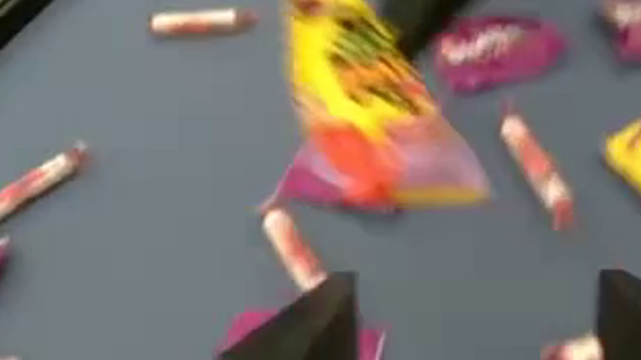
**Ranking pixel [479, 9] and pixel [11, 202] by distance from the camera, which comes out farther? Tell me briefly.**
Farther: pixel [479, 9]

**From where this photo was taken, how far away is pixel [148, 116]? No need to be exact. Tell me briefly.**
About 445 mm from the camera.

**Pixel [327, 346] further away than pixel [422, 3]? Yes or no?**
no

